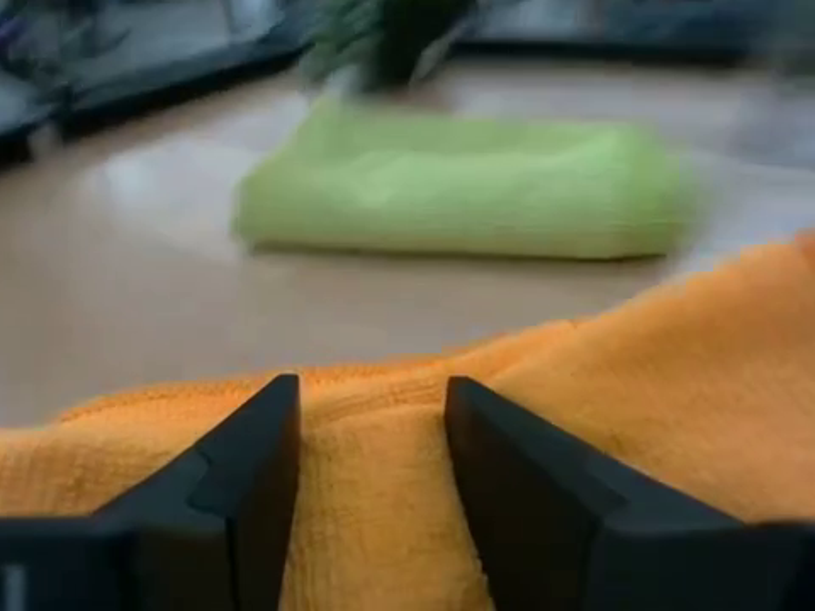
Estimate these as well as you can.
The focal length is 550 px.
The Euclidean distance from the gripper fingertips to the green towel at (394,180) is 4.5 inches.
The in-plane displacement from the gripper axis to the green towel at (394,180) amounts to 0.5 inches to the right and 1.1 inches up.
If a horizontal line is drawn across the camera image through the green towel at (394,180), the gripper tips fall below it.
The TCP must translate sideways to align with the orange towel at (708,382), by 2.5 inches to the right.
